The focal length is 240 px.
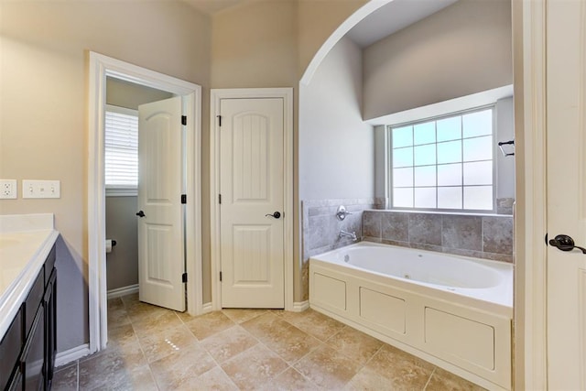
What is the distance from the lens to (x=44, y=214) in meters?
1.48

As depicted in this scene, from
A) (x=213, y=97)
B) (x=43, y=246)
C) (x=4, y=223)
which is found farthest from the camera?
(x=213, y=97)

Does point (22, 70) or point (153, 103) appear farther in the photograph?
point (153, 103)

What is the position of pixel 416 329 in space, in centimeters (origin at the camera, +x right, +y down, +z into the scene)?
(83, 91, 164)

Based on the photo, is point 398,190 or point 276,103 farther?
point 398,190

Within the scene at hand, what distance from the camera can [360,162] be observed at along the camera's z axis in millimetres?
3051

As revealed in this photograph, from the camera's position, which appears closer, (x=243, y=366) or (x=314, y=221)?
(x=243, y=366)

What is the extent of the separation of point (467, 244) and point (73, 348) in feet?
10.6

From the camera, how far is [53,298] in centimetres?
132

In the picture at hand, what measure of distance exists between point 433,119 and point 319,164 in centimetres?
158

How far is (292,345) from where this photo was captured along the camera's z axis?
1738 millimetres

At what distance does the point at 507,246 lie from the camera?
2.10 metres

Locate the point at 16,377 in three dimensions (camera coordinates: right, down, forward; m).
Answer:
(-0.70, 0.46, 0.61)

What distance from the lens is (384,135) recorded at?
3.22 meters

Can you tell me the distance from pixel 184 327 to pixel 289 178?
153 cm

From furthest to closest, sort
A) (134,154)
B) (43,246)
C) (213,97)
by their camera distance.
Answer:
(134,154)
(213,97)
(43,246)

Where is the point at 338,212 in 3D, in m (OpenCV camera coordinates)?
(0.50, 0.19, 2.68)

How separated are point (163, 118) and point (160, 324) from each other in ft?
6.00

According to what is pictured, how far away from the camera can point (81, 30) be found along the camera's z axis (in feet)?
5.25

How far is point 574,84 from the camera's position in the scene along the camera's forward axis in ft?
3.14

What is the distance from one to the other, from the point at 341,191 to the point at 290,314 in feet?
4.49

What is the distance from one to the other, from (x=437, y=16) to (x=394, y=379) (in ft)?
10.4

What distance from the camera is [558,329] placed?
1007 millimetres
